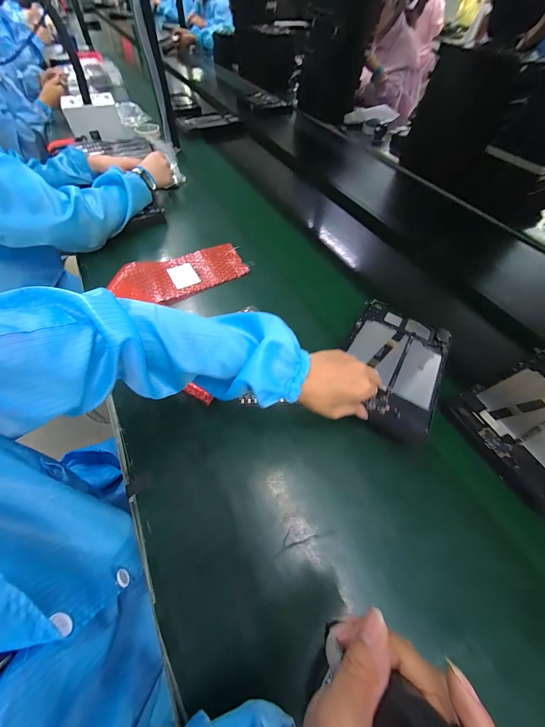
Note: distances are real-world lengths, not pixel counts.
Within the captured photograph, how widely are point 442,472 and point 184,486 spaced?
34.5 centimetres

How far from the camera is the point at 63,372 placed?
221 millimetres

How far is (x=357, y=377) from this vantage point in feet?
0.923

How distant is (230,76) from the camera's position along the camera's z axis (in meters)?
1.535

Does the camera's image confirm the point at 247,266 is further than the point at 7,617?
Yes

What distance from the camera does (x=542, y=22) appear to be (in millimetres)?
735

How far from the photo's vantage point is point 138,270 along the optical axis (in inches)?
20.31

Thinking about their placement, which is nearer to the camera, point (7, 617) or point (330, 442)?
point (7, 617)

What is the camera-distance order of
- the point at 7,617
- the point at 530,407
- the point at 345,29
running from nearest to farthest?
1. the point at 7,617
2. the point at 530,407
3. the point at 345,29

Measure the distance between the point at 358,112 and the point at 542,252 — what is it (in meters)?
0.997

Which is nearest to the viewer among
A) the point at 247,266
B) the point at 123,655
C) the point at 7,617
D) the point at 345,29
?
the point at 7,617

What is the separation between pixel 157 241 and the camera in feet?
2.115

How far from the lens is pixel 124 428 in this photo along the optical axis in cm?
37.9

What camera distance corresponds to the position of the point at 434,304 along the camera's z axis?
59.8 cm

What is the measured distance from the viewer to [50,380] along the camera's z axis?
21.4 cm

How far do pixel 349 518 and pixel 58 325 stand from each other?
36.9 centimetres

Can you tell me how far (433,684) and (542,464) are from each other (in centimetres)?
33.3

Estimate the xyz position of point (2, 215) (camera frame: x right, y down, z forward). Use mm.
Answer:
(-488, -267, 467)

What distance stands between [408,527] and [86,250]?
76.7 cm

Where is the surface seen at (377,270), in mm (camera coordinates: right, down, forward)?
(316, -280, 775)

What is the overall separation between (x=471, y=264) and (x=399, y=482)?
677mm

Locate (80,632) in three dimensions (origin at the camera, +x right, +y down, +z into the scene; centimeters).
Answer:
(-15.8, 22.2, 21.3)

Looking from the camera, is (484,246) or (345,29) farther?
(345,29)
